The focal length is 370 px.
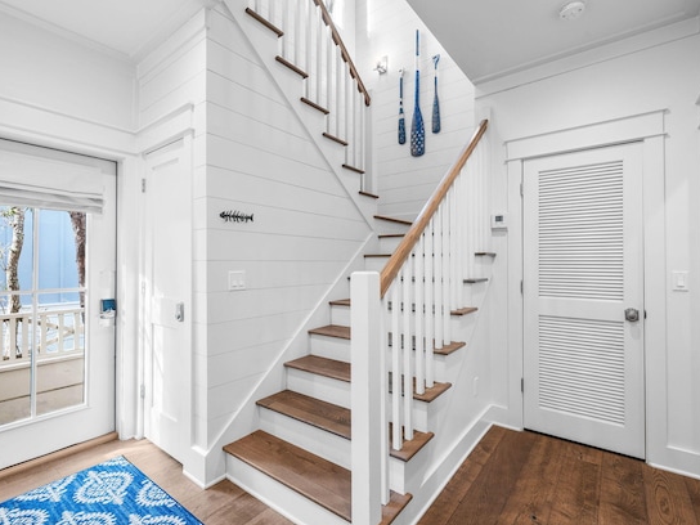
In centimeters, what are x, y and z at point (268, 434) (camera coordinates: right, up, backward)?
(-51, -107, -232)

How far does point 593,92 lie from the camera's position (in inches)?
96.9

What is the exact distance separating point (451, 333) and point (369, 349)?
970 millimetres

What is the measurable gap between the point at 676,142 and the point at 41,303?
160 inches

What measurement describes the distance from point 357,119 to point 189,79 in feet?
5.28

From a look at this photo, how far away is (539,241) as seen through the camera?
2.69m

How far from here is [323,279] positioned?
286 centimetres

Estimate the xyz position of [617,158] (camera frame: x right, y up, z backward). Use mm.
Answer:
(1737, 672, -2393)

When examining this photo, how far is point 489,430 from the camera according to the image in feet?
9.01

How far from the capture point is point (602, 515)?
1799mm

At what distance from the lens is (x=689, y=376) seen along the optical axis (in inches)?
84.8

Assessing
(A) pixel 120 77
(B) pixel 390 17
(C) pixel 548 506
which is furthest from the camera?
(B) pixel 390 17

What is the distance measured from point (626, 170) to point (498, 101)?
103 centimetres

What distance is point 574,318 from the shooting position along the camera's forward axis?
2553 mm

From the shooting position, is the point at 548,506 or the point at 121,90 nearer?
the point at 548,506

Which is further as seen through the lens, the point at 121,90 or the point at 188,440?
the point at 121,90

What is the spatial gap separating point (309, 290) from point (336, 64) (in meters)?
1.94

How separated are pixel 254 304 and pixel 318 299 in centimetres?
61

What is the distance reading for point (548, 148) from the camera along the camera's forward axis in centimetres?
261

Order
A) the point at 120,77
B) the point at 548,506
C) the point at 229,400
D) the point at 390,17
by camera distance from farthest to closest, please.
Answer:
the point at 390,17 > the point at 120,77 > the point at 229,400 > the point at 548,506

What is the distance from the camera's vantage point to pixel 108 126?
2.56 metres

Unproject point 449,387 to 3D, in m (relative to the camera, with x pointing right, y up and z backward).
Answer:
(0.57, -0.72, -2.11)
